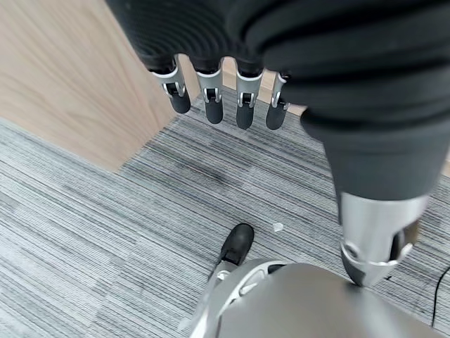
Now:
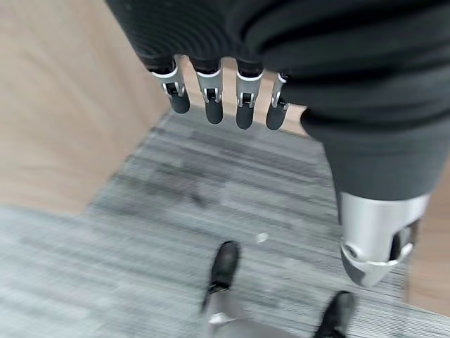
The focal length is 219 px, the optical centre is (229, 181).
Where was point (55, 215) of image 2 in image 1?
[96, 170]
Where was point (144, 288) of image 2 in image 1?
[159, 249]
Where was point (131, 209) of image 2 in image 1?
[159, 177]
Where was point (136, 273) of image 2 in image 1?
[155, 235]
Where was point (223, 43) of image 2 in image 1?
on the gripper
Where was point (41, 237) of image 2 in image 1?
[81, 187]
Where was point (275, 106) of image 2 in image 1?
on the gripper
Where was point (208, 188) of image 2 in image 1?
[233, 170]
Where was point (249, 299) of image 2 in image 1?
hidden
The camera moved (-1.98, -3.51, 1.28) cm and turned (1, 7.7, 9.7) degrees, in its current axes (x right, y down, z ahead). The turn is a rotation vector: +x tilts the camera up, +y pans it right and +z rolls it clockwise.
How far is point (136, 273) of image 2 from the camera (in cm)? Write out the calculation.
In image 1: (155, 235)
Lens distortion: small
With the camera's turn undone = (155, 235) rotated by (-1, -7.7, -9.7) degrees = (131, 257)
Disparity in y = 257 - 273 = -16 px
Pixels from centre = 257 - 181 = 76 px
Depth = (focal length * move down - pixels from centre * move ahead) / disparity = (219 * (-3.51) - 76 * 1.28) / (-16) = (-768.69 - 97.28) / (-16) = -865.97 / (-16) = 54.1 cm
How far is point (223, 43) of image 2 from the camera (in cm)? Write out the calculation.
In image 1: it moves with the camera, so can't triangulate
Estimated depth ~ 6.7 cm
